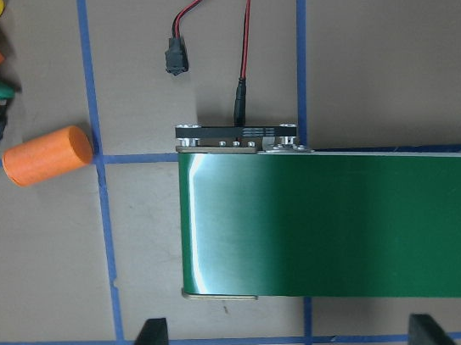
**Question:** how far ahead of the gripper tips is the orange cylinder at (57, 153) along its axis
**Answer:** ~26.8 cm

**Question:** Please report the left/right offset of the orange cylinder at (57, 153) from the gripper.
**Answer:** 22.6 cm left

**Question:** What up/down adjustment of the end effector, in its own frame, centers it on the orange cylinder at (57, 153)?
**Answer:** 6.0 cm up

